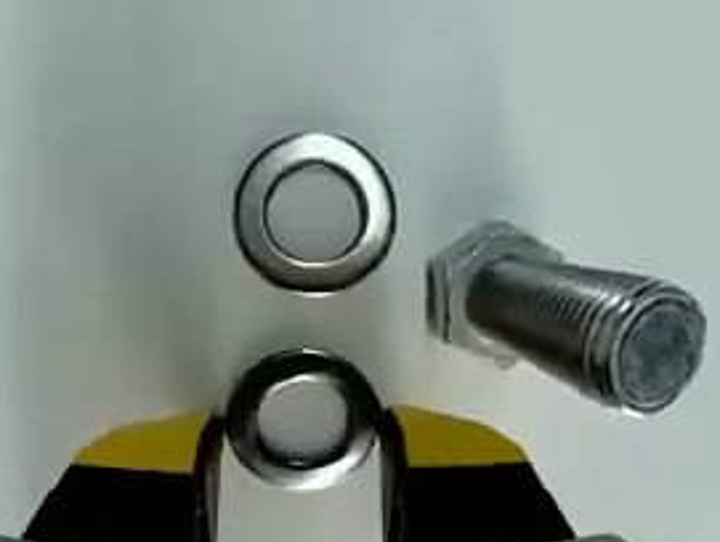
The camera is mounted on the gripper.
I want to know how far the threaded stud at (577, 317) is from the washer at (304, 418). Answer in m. My estimate is 0.075m.
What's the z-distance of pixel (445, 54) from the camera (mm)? Approximately 130mm.
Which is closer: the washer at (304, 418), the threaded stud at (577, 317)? The threaded stud, by the look of it.
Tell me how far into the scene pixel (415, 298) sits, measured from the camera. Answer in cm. Looks like 13.5cm.
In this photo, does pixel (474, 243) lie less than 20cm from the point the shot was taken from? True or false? true
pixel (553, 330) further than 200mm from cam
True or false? false
